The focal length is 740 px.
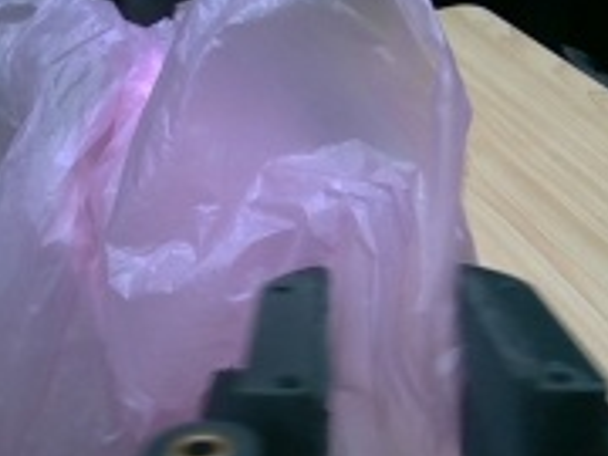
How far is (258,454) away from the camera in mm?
68

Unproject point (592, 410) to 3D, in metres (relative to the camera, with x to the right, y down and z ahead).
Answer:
(0.029, 0.019, 0.072)

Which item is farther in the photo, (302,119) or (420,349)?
(302,119)

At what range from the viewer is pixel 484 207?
509 mm

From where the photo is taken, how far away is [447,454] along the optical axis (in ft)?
0.348

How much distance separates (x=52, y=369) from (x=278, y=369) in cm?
8.5

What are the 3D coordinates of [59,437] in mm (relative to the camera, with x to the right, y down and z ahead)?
(-50, 43, 150)

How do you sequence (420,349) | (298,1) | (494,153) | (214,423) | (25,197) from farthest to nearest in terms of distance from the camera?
(494,153) > (25,197) > (298,1) > (420,349) > (214,423)

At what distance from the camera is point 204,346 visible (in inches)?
5.02

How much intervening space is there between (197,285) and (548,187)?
1.462 ft

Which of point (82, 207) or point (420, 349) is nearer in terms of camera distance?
point (420, 349)

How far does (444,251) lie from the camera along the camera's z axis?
11.6cm

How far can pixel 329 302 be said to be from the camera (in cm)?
9.5

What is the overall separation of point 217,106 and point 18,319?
0.196 feet

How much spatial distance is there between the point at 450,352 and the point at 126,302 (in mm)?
58

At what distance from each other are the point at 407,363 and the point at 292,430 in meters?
0.038

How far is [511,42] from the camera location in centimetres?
70.1

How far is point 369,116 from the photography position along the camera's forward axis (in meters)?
0.135

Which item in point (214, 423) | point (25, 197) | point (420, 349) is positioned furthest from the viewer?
point (25, 197)

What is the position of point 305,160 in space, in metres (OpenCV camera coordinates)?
(0.000, -0.012, 0.136)

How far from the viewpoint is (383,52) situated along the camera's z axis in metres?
0.132

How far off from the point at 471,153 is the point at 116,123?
43.0cm

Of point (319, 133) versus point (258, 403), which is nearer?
point (258, 403)
